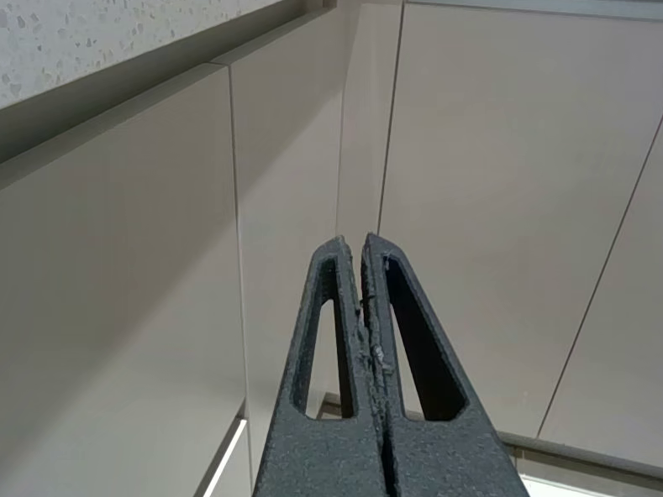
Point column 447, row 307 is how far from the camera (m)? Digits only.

0.886

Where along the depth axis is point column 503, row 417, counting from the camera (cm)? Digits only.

99.3

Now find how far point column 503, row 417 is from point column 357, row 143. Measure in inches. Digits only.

22.6

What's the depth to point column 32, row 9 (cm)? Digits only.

17.4

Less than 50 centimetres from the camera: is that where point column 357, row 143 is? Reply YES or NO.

NO

